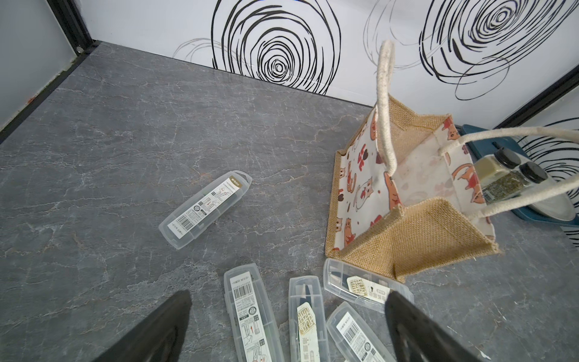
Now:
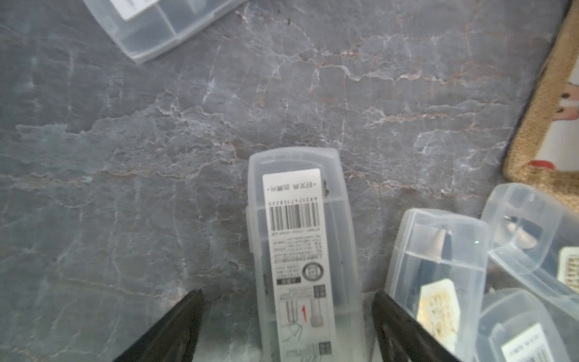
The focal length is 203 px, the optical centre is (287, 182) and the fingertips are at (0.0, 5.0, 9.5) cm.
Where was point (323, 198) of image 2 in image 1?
[252, 281]
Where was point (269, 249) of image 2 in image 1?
[235, 306]
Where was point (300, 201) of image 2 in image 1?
[244, 284]
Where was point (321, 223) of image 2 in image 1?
[252, 291]
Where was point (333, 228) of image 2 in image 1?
[257, 291]
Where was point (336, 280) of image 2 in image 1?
[261, 311]
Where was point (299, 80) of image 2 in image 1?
[239, 240]
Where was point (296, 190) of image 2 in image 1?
[242, 281]
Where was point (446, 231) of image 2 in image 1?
[305, 284]
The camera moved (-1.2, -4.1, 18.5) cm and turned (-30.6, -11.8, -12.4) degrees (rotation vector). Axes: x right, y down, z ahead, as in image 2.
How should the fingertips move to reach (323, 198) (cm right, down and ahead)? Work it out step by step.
Match in image 1: (252, 281)
Lens distortion: small, but non-square pixels can throw off triangulation
Depth by eye ≈ 8.3 cm
Right of the camera = (x - centre x) × depth / focal length = (323 - 287) × 8.3 / 203 = 1.5 cm
Down from the camera = (y - centre y) × depth / focal length = (198 - 182) × 8.3 / 203 = 0.7 cm
Offset = (right, down, depth) - fingertips = (1.5, 0.7, 8.3) - (0.0, 5.0, 9.5) = (1.5, -4.3, -1.2) cm
Between the fingers? no
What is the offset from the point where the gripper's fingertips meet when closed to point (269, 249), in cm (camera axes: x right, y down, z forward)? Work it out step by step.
Match in image 1: (235, 306)
Lens distortion: small, but non-square pixels can throw off triangulation
Depth by eye ≈ 8.4 cm
Right of the camera ≈ -0.8 cm
Down from the camera ≈ 2.6 cm
Offset = (right, down, depth) - fingertips = (-0.8, 2.6, 8.4) - (0.0, 5.0, 9.5) = (-0.8, -2.4, -1.1) cm
Between the fingers? no
